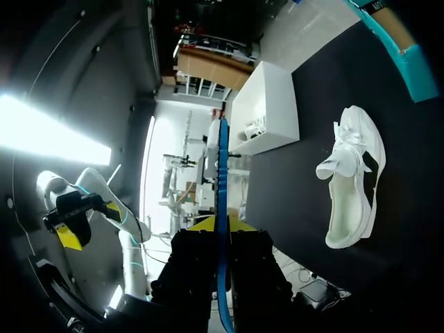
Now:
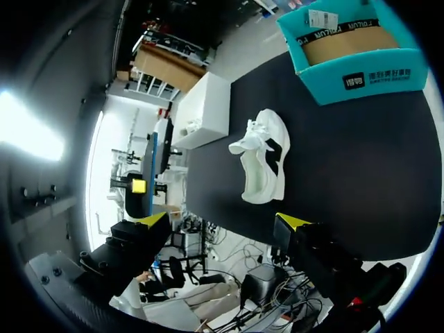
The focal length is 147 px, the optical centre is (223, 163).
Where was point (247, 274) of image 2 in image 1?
[299, 291]
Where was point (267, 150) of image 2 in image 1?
[365, 172]
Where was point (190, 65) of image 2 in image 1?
[236, 62]
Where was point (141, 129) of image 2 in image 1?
[196, 131]
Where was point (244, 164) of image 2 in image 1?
[332, 191]
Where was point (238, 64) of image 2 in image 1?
[287, 55]
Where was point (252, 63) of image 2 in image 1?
[301, 53]
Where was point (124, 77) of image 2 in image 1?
[171, 82]
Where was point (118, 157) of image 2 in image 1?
[172, 162]
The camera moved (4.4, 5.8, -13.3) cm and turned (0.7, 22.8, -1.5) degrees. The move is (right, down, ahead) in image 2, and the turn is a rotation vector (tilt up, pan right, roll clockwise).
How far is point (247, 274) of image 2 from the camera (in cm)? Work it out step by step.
Match in image 1: (299, 291)
Lens distortion: too large to triangulate
Depth ~ 89.5 cm
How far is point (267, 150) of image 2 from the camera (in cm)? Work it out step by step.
Match in image 1: (365, 172)
Lens distortion: too large to triangulate
Depth ~ 37.7 cm
